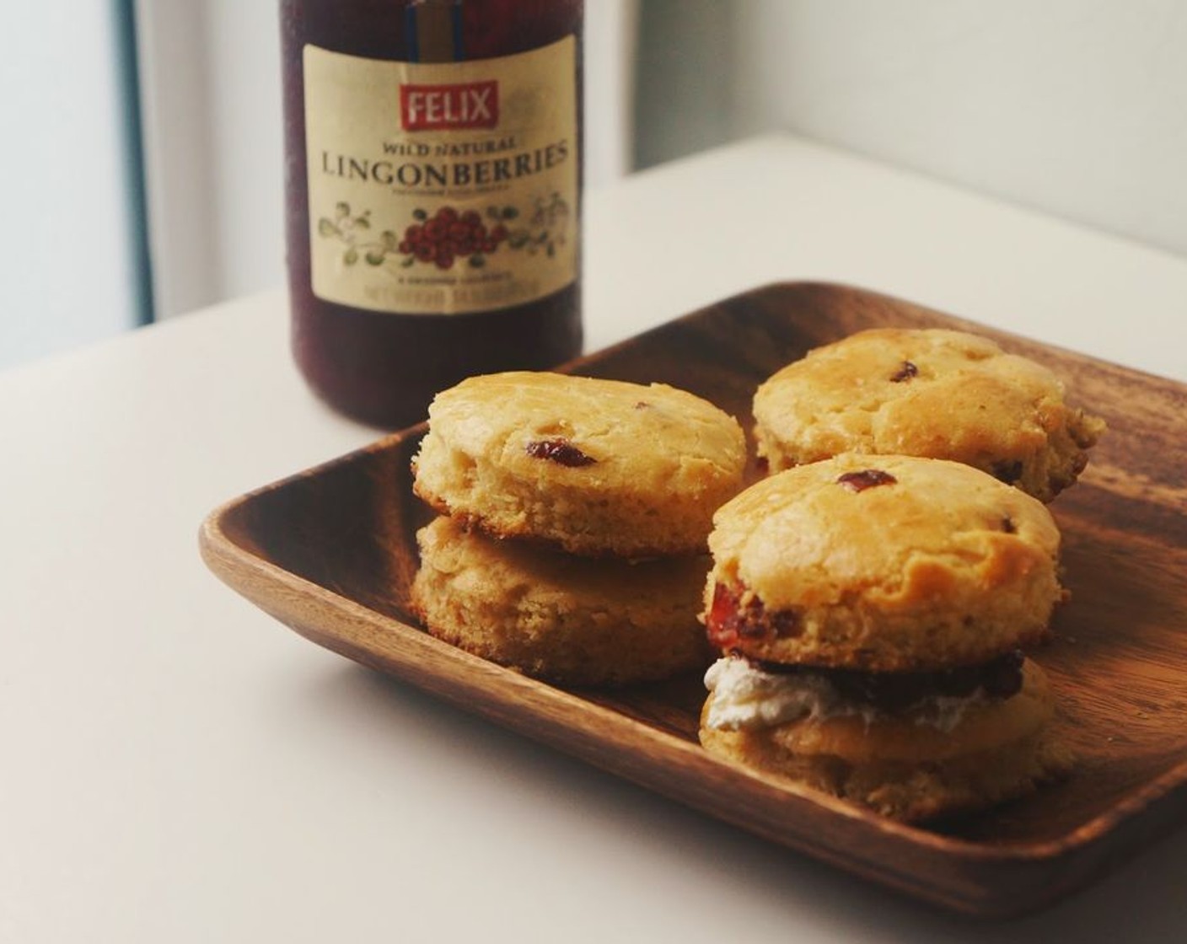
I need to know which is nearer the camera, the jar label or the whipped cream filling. The whipped cream filling
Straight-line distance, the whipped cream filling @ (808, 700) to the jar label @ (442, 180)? 7.9 inches
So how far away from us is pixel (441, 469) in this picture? 23.6 inches
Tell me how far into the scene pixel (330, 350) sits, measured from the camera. 28.7 inches
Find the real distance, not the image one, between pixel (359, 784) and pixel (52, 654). 3.4 inches
